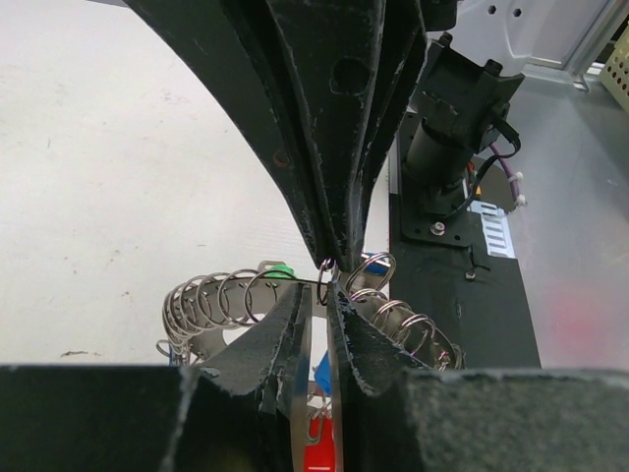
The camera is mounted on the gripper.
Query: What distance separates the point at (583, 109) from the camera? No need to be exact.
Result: 605 mm
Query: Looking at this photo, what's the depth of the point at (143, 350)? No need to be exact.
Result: 314 mm
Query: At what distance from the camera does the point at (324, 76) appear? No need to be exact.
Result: 94 mm
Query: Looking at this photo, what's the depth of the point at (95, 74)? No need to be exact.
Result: 501 mm
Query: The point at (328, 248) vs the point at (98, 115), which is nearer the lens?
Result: the point at (328, 248)
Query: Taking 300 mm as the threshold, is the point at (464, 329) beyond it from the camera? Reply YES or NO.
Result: YES
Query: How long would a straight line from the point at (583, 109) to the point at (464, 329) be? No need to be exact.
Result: 442 mm
